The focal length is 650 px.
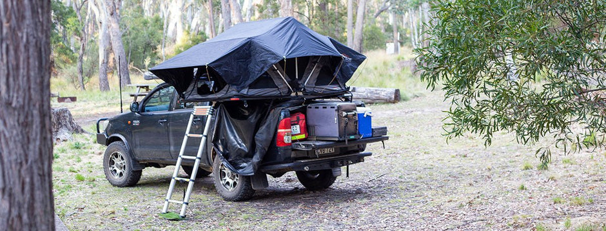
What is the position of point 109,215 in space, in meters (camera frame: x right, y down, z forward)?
(-2.45, 1.27, 8.22)

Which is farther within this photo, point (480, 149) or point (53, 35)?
point (53, 35)

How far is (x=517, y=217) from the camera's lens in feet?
23.5

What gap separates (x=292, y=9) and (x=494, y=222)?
2046cm

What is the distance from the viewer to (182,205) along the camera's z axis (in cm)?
803

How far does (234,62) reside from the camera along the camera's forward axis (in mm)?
8391

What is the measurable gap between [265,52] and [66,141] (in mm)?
9727

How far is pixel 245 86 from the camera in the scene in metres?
8.39

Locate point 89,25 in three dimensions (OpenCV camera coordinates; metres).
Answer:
(-21.01, -8.87, 64.00)

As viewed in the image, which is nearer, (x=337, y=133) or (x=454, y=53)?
(x=454, y=53)

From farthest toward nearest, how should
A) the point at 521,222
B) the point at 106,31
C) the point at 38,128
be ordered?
the point at 106,31 > the point at 521,222 > the point at 38,128

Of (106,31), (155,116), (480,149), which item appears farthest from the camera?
(106,31)

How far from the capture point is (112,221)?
7.89 metres

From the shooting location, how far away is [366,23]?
6394cm

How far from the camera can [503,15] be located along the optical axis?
5.71m

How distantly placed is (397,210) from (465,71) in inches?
103

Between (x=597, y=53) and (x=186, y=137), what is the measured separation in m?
4.94

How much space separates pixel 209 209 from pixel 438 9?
4144mm

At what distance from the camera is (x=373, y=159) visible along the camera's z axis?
12648mm

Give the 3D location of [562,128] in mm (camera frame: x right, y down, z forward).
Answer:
(2399, 122, 6000)

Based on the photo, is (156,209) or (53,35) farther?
(53,35)

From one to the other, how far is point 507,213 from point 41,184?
5473 millimetres

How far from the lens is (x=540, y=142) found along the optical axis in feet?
43.2
